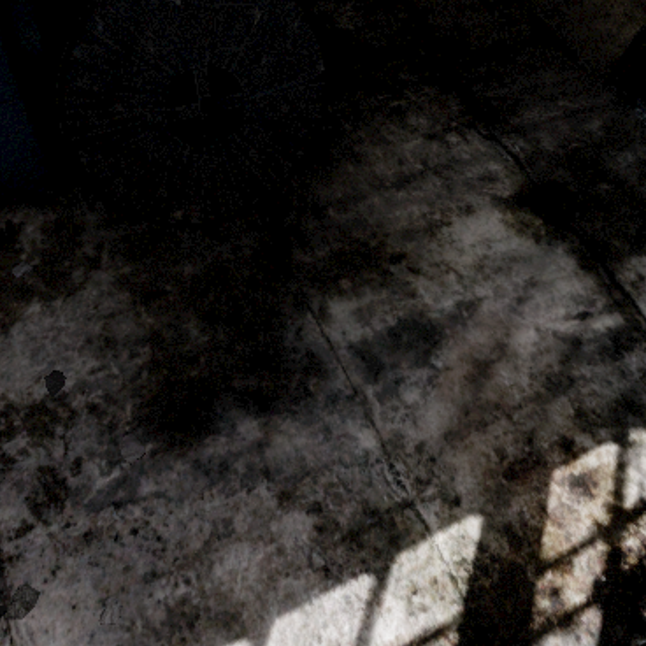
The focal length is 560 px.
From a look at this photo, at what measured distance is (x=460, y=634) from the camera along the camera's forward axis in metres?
3.96

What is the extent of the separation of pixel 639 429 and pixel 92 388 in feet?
14.5

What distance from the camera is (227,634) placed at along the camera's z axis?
12.3 feet

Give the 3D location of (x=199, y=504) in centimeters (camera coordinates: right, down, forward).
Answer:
(-88, 126, 404)

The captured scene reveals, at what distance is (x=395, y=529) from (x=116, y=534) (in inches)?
76.4

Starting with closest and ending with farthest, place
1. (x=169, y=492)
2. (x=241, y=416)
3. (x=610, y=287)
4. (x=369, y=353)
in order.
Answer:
(x=169, y=492)
(x=241, y=416)
(x=369, y=353)
(x=610, y=287)

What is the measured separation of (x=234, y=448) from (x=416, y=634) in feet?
5.64

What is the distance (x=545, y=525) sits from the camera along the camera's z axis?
4368 millimetres

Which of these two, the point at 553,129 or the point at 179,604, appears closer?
the point at 179,604

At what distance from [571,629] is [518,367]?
1.88 m

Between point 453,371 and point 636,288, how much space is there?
213 centimetres

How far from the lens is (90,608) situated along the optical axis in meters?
3.68

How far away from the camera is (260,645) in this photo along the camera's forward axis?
12.3ft

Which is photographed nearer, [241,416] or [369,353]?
[241,416]

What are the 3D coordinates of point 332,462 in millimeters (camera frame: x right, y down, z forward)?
(58, 1027, 4318)

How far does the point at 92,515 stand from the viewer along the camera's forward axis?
390 cm

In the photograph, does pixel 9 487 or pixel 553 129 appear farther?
pixel 553 129

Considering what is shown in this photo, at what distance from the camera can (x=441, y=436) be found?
455 cm

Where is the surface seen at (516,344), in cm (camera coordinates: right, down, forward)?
(167, 17, 502)

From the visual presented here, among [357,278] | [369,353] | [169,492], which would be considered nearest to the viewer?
[169,492]

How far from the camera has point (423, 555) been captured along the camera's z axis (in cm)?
414

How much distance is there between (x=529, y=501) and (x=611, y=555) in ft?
2.14

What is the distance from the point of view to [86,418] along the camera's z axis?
13.7 feet
